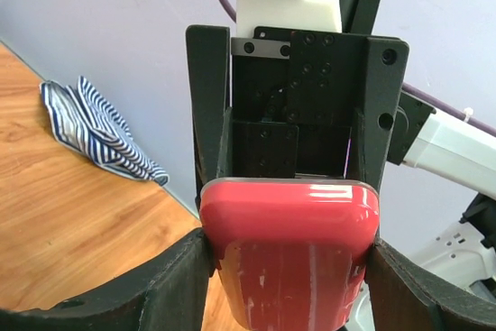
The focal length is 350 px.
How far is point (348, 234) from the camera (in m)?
0.12
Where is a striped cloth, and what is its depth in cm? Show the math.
Location: (88, 126)
Edge pixels: (45, 82), (139, 179)
Apparent size = √((139 − 45)² + (179 − 82)²) = 135 px
Real size ≈ 22.1 cm
Depth = focal length × real size / apparent size = 350 × 22.1 / 135 = 57.3 cm
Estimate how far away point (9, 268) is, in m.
0.33
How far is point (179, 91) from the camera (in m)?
0.68
